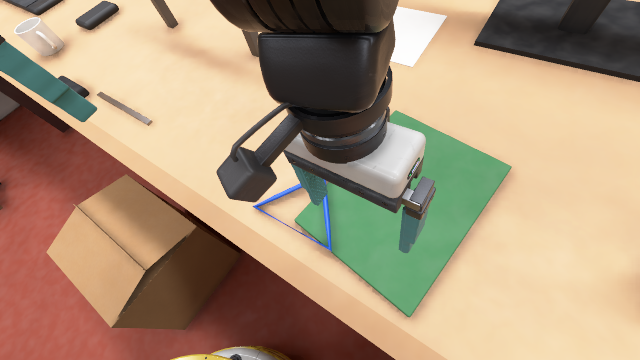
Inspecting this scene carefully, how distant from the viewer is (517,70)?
2.047ft

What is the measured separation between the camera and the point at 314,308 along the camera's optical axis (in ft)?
3.773

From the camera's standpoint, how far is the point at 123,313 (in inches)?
34.02

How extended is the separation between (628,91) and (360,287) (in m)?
0.664

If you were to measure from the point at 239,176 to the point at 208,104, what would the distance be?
2.163 feet

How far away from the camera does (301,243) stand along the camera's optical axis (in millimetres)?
505

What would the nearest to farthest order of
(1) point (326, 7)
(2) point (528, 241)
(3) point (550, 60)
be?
(1) point (326, 7), (2) point (528, 241), (3) point (550, 60)

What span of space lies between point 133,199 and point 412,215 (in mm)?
1150

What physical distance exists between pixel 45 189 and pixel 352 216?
2151 millimetres

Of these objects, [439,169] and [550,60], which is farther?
[550,60]

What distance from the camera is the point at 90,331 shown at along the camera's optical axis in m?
1.248

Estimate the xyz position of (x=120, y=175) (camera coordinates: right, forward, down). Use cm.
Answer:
(-121.6, 168.1, -2.7)

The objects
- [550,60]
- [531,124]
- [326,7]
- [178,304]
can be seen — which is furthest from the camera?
[178,304]

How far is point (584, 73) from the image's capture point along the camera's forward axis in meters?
0.591

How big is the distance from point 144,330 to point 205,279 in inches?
15.21

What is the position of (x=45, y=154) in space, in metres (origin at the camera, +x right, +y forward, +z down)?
(-1.872, 1.881, -0.174)

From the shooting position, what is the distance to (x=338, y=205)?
0.518 meters

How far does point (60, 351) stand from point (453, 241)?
170.7 cm

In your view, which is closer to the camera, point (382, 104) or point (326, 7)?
point (326, 7)

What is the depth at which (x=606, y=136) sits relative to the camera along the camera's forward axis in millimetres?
514

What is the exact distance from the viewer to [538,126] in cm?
54.7

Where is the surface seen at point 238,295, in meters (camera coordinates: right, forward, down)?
(-0.362, 1.224, 0.512)

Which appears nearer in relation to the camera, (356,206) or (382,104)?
(382,104)
